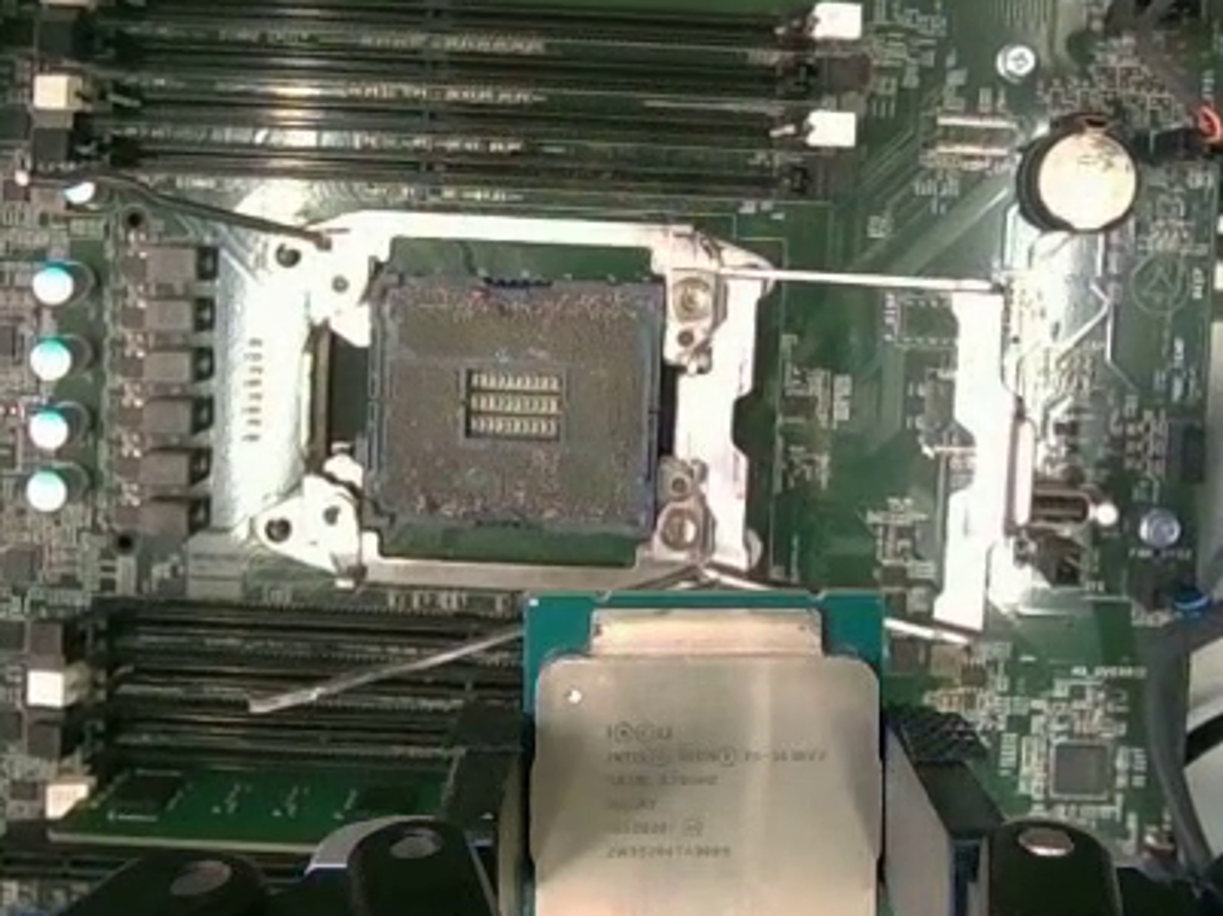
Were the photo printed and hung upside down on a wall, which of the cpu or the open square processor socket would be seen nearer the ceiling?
The cpu
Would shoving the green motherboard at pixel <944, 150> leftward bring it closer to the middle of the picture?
Yes
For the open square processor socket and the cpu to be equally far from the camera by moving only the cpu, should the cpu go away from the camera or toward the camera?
Away from the camera
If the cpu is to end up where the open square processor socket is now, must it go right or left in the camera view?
Left
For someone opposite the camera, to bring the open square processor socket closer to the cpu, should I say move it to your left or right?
Left
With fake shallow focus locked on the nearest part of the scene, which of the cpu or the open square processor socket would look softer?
The open square processor socket
